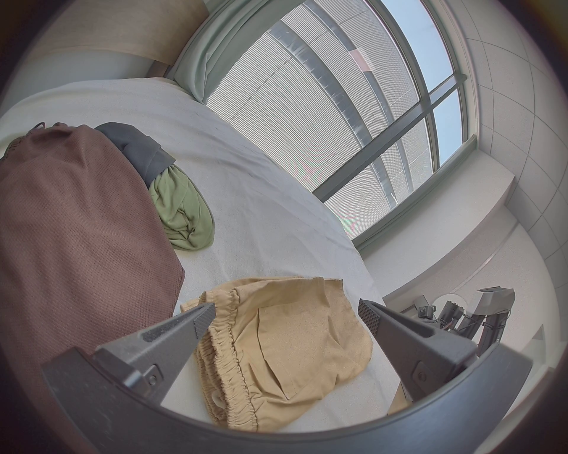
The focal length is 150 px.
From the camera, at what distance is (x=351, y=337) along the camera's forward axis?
350 mm

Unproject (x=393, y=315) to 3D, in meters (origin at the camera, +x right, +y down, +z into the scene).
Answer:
(0.056, 0.045, 0.060)

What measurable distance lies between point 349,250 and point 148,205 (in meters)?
1.110

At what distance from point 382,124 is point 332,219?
1110mm

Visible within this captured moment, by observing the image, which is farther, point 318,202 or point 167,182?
point 318,202

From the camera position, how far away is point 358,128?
3.888ft

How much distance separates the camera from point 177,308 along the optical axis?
136 mm

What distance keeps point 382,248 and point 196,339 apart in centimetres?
229.9

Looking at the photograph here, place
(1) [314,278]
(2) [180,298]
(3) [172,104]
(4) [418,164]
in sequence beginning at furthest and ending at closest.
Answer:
(4) [418,164]
(3) [172,104]
(1) [314,278]
(2) [180,298]

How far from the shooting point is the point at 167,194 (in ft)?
0.581

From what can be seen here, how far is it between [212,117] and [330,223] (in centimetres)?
103.9

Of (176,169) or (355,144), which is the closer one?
(176,169)

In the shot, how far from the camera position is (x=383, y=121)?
115.9cm

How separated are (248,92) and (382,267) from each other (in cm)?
234.5

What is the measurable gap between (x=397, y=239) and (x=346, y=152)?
4.433 feet

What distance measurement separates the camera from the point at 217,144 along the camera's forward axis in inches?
19.21

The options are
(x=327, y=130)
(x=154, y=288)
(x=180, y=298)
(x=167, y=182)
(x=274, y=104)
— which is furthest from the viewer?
(x=327, y=130)

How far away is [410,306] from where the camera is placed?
1.712m

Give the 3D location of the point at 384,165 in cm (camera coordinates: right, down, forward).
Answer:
(106.6, -65.5, 138.1)

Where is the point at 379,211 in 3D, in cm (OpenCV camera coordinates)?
(126.1, -21.6, 181.5)

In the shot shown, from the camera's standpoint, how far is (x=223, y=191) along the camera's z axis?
13.70 inches

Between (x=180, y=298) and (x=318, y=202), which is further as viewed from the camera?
(x=318, y=202)

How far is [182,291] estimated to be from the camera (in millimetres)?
158
